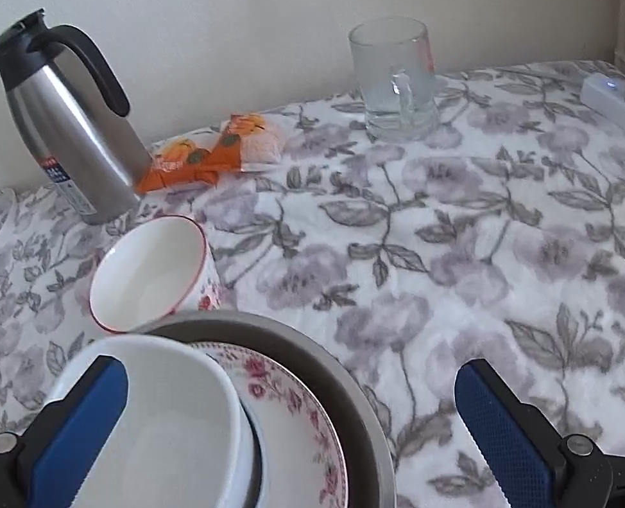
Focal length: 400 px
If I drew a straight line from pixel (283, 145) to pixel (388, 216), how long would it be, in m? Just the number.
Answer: 0.17
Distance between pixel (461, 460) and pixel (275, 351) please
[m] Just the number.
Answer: 0.14
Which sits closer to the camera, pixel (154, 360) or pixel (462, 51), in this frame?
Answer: pixel (154, 360)
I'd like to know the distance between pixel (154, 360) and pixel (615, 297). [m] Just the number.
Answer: 0.31
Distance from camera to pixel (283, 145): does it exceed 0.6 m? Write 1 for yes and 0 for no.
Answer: 0
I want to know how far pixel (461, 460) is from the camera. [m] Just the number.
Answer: 0.21
